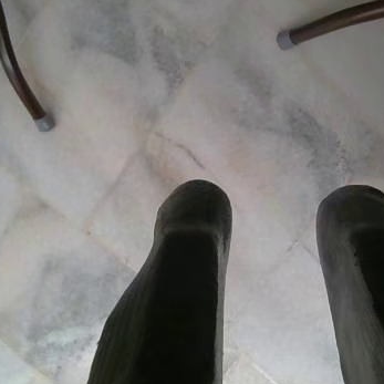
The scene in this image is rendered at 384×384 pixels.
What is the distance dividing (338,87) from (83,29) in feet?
1.262

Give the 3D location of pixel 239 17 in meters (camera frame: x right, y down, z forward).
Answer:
(0.066, -0.245, 0.622)

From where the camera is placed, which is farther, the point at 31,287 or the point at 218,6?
the point at 31,287

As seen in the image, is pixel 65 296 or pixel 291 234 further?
pixel 65 296

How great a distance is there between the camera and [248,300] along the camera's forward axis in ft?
2.104

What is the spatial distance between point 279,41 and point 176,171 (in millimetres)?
234

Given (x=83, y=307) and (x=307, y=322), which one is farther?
(x=83, y=307)

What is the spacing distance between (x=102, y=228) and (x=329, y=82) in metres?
0.393

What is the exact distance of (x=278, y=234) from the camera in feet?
2.047

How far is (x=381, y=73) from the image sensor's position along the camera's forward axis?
0.572 metres

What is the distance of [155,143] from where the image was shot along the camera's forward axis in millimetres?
667

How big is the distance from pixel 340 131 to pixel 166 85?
10.07 inches

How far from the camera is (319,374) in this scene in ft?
2.026

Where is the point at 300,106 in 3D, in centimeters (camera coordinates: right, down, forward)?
(14.8, -11.7, 60.5)

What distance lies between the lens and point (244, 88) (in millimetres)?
625

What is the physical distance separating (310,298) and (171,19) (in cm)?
44.3

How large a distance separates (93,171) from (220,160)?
197mm

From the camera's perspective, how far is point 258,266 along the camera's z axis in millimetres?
634

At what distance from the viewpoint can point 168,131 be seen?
661mm

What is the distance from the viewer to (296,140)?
60.9 centimetres

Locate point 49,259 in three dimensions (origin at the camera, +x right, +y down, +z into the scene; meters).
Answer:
(-0.219, 0.105, 0.728)
